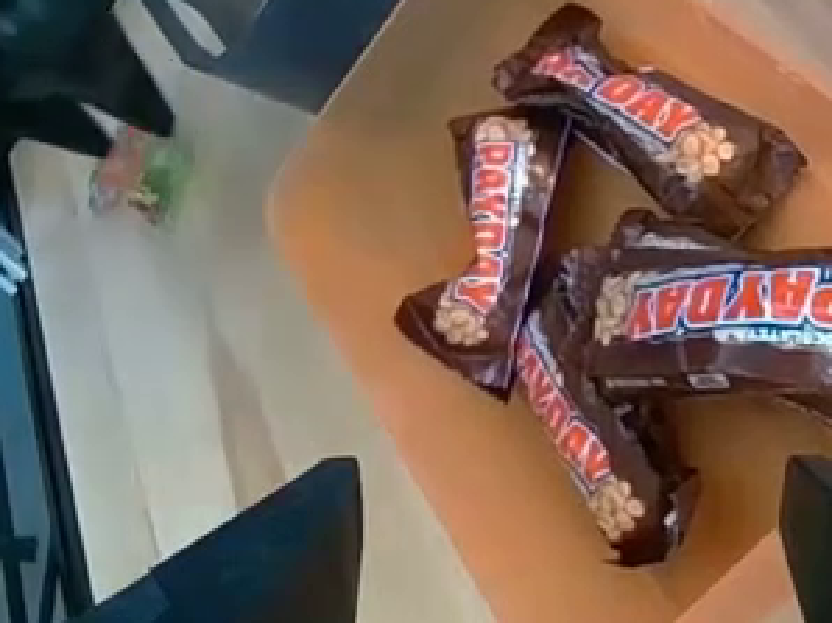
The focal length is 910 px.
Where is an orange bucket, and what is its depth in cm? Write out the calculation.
Position in the image: (601, 621)
Opposite edges: (453, 541), (799, 68)
Size in pixels = √((799 − 453)² + (541 − 68)²) = 586 px
Actual size ≈ 13.3 cm
Depth = focal length × actual size / size in pixels = 910 × 13.3 / 586 = 20.7 cm
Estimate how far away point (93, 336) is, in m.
0.460
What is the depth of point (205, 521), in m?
0.371
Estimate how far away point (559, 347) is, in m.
0.245
